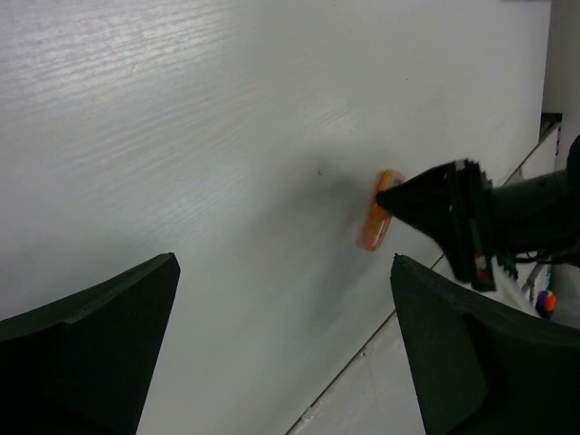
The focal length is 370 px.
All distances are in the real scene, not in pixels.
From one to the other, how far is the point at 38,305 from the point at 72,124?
9.5cm

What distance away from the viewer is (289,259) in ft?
1.030

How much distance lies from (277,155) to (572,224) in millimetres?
212

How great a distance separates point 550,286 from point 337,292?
2.929 feet

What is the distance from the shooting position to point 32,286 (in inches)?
7.49

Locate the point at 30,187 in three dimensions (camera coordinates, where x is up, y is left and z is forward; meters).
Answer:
(0.015, 0.125, 0.180)

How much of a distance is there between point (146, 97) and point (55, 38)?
0.155ft

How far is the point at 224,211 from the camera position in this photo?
0.850 ft

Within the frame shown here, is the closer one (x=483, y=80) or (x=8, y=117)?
(x=8, y=117)

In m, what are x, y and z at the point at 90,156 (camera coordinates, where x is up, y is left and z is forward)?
(0.032, 0.104, 0.195)

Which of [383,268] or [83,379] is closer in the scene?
[83,379]

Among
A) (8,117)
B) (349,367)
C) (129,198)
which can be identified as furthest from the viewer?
(349,367)

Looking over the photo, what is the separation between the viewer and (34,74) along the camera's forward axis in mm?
172

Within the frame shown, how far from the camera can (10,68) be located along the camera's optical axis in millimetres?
166

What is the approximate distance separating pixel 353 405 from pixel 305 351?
0.450ft

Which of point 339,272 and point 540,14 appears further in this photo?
point 540,14

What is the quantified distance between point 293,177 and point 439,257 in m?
0.317

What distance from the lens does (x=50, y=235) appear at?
7.51 inches

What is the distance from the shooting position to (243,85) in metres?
0.247

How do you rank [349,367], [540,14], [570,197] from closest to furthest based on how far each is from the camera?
[570,197]
[349,367]
[540,14]

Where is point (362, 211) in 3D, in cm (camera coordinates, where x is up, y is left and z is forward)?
(0.6, -7.2, 36.9)

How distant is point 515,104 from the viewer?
1.955 feet

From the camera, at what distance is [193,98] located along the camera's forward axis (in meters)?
0.226
